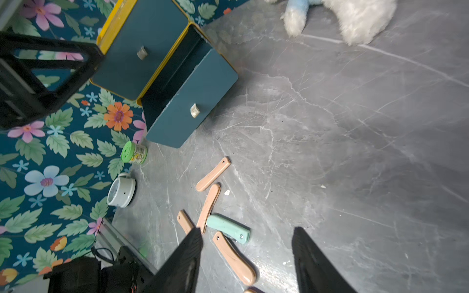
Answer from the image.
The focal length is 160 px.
Operator: If you ran np.flipud on the photo, which side would the teddy appear on, left or right?
Robot: right
Operator: For the longest reach from an image edge to the teddy, should the arm enter from the left or right edge?
Robot: left
